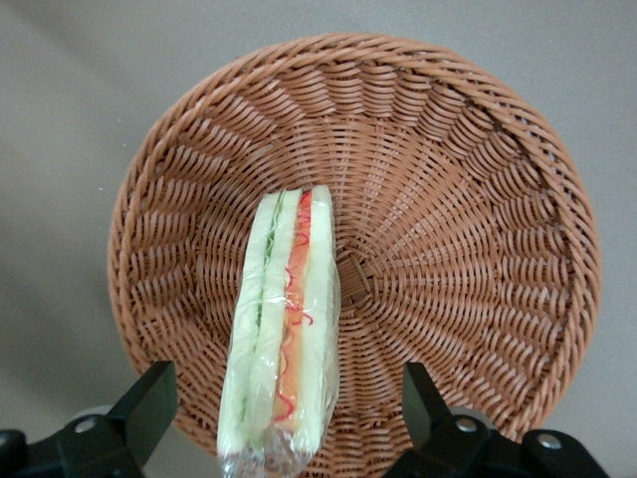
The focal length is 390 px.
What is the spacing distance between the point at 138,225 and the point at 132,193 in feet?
0.065

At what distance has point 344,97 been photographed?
23.5 centimetres

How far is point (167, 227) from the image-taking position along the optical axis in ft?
0.844

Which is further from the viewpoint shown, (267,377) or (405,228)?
(405,228)

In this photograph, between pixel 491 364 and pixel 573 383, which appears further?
pixel 573 383

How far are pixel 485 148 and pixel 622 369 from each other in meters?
0.201

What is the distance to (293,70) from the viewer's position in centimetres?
21.3

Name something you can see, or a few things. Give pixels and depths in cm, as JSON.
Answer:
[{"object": "basket", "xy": [458, 199], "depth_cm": 25.2}, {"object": "sandwich", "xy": [284, 329], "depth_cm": 19.5}]

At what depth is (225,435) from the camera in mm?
176

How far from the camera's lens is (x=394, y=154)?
0.251 m

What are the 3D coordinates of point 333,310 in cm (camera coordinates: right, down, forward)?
(0.7, 3.6, 21.2)

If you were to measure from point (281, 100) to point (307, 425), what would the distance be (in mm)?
180

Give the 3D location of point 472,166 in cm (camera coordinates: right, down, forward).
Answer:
(9.6, -4.9, 24.4)

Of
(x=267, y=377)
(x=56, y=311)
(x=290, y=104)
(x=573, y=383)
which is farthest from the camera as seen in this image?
(x=56, y=311)

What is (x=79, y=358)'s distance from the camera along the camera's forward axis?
0.321 metres

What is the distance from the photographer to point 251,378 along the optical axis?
0.605 feet

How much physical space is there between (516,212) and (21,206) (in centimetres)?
35.7

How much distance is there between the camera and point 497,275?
0.266 metres
